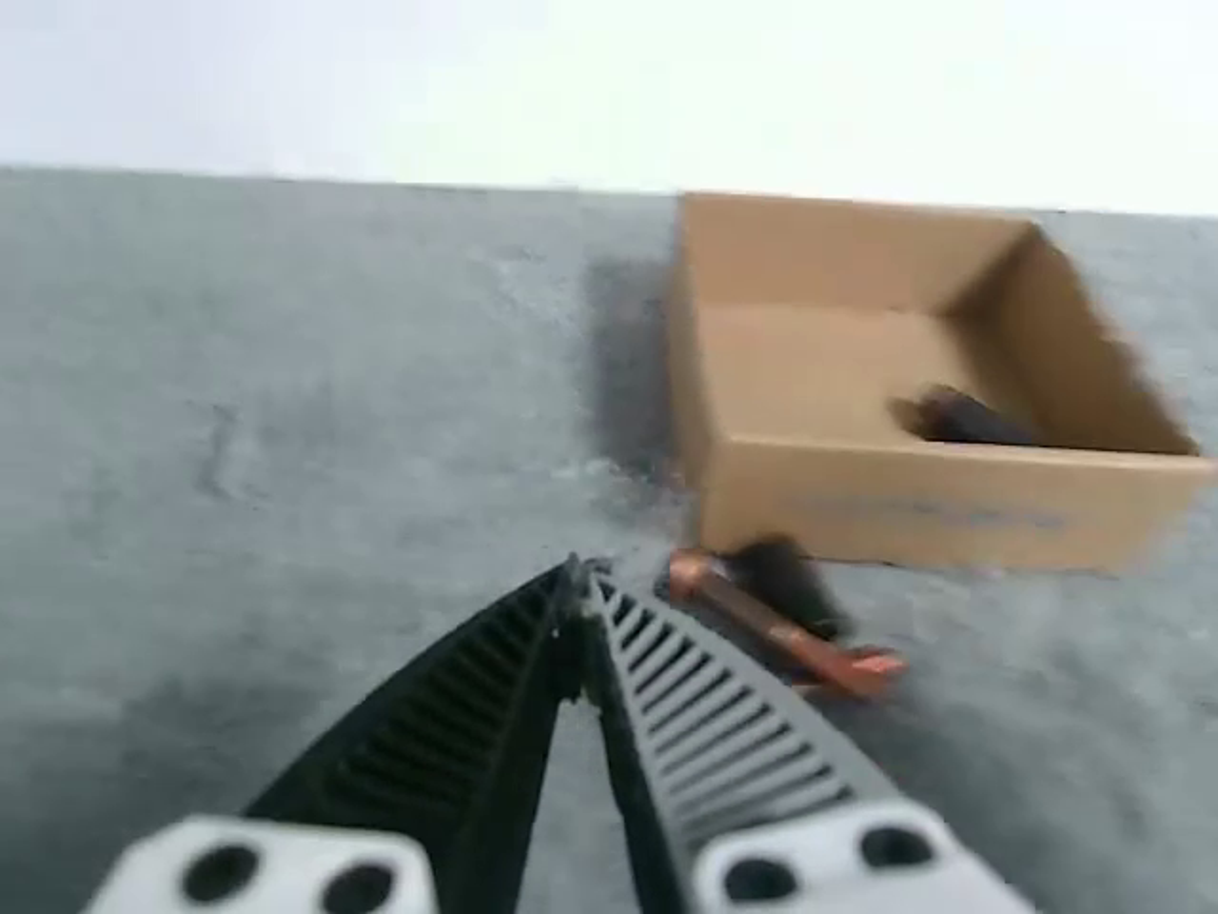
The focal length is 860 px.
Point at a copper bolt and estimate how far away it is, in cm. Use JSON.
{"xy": [861, 671], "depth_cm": 24.2}
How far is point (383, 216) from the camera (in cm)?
42.8
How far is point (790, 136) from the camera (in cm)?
44.4
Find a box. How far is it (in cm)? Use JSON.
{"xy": [819, 313], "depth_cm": 38.5}
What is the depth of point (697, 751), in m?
0.091
